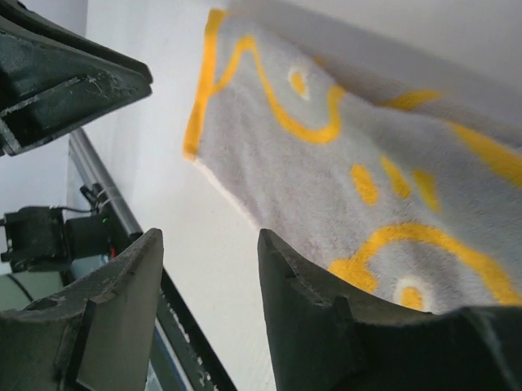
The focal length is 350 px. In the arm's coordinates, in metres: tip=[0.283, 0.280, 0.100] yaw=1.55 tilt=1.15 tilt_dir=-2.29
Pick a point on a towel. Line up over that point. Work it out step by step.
Towel: pixel (400, 186)
Going straight down, the gripper lands at: (338, 207)
Offset right in the image ≈ 0.032 m
Offset up in the image ≈ 0.018 m
Image right, in the arm's axes = (cos(yaw), sin(yaw)) = (cos(1.55), sin(1.55)) = (0.021, 1.000)
Image up, in the arm's axes = (-sin(yaw), cos(yaw)) = (-1.000, 0.021)
Move = offset right · image right + offset up · image up = 0.032 · (0.021, 1.000) + 0.018 · (-1.000, 0.021) = (-0.017, 0.032) m
New position = tip + move = (0.283, 0.280) + (-0.017, 0.032) = (0.266, 0.312) m
Length of the move = √((-0.017)² + 0.032²) = 0.036 m
Lined up already (within 0.02 m)? 0.036 ≥ 0.02, so no
